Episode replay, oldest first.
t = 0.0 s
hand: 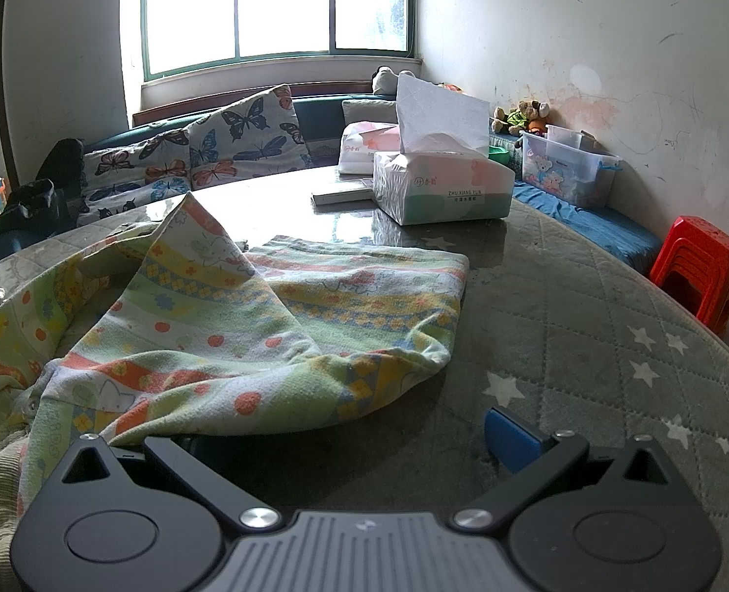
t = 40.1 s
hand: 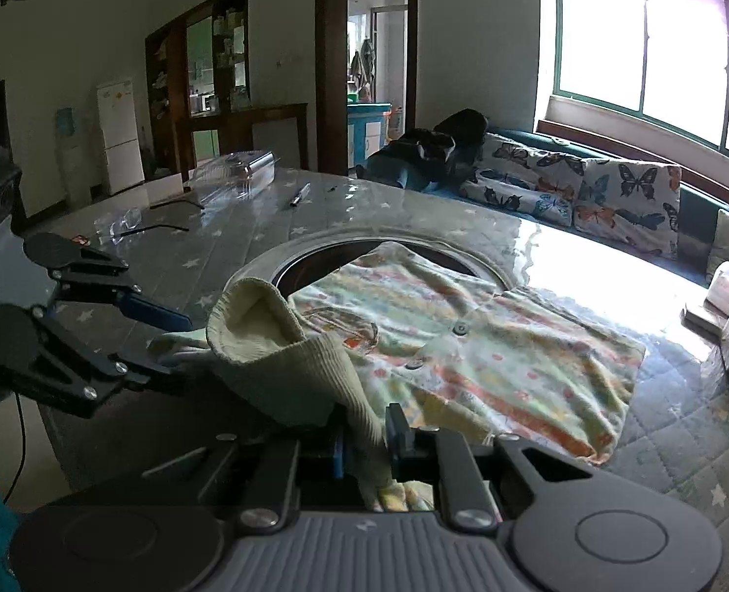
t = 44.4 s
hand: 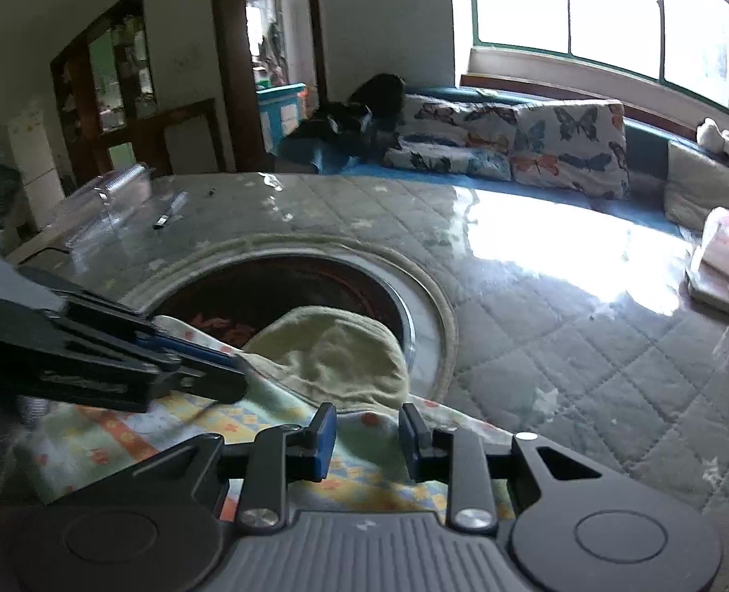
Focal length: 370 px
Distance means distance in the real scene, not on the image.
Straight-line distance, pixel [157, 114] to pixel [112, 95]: 1762 mm.
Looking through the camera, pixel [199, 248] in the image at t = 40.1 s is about 484 mm away.
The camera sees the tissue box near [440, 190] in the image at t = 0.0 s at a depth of 318 mm.
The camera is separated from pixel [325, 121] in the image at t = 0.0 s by 1827 mm.
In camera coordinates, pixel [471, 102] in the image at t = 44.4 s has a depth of 1631 mm.
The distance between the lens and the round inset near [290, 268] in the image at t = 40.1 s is 434 mm.
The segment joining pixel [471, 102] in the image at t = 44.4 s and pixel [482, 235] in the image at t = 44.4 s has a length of 1640 mm.
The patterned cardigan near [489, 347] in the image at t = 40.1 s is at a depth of 301 mm.
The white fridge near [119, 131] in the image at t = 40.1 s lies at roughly 3272 mm from the camera.
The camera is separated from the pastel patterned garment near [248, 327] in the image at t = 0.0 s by 183 mm.
